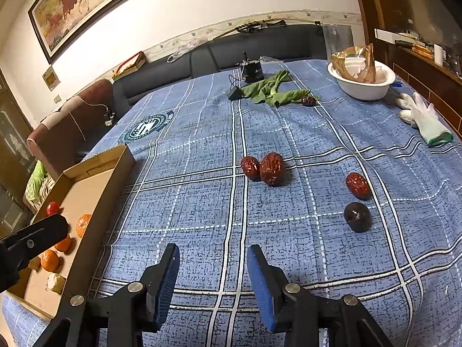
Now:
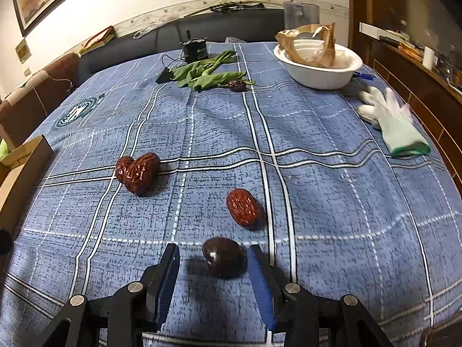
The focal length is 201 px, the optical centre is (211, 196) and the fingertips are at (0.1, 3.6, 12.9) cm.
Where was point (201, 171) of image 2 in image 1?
[315, 166]
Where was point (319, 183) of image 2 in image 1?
[392, 168]
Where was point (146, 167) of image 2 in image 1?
[280, 161]
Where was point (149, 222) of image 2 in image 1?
[291, 204]
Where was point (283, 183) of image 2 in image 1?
[373, 168]
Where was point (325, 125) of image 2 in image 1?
[382, 129]
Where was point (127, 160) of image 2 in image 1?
[252, 159]
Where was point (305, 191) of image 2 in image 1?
[386, 174]
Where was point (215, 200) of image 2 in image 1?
[334, 184]
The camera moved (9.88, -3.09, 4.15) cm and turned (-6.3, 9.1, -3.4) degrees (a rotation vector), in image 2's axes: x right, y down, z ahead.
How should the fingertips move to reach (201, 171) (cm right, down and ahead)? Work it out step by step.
In image 1: (315, 166)
Lens distortion: too large to triangulate
Depth ≈ 18.1 cm
Right of the camera = (x - centre x) * depth / focal length = (201 - 211) * 18.1 / 201 = -0.9 cm
Down from the camera = (y - centre y) * depth / focal length = (171 - 196) * 18.1 / 201 = -2.3 cm
From the fingertips = (right, down, depth) - fingertips = (-0.9, -2.3, 18.1) - (0.1, 3.6, 12.9) = (-1.0, -5.9, 5.2) cm
Between the fingers? no
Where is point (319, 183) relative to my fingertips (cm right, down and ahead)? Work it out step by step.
In image 1: (392, 168)
Lens distortion: too large to triangulate
Depth ≈ 15.2 cm
Right of the camera ≈ 9.0 cm
Down from the camera ≈ -1.1 cm
From the fingertips = (right, down, depth) - fingertips = (9.0, -1.1, 15.2) - (0.1, 3.6, 12.9) = (8.9, -4.7, 2.3) cm
Between the fingers? no
